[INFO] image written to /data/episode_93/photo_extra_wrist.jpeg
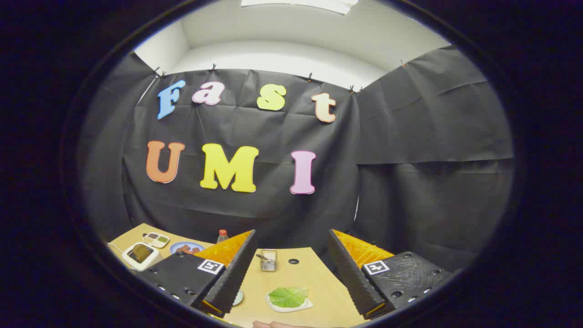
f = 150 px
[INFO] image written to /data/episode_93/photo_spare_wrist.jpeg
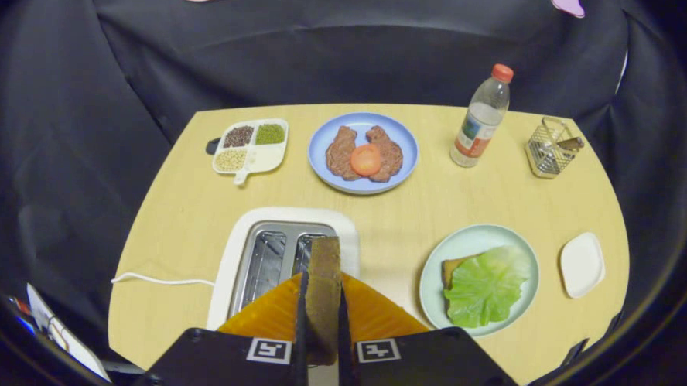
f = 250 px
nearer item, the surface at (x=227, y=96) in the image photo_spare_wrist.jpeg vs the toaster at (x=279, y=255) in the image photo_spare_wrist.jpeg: The toaster at (x=279, y=255) in the image photo_spare_wrist.jpeg.
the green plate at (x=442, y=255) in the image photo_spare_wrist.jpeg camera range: 13 inches.
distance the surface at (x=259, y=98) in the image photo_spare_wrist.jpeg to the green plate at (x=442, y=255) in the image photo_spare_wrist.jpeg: 26 inches.
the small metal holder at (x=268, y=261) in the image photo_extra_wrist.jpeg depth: 20 inches.
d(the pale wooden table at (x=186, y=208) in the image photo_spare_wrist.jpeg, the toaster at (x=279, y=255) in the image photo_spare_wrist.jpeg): 12 inches.
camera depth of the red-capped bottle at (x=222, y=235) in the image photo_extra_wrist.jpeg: 19 inches.
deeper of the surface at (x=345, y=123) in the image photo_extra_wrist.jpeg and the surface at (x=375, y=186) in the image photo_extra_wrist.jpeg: The surface at (x=345, y=123) in the image photo_extra_wrist.jpeg.
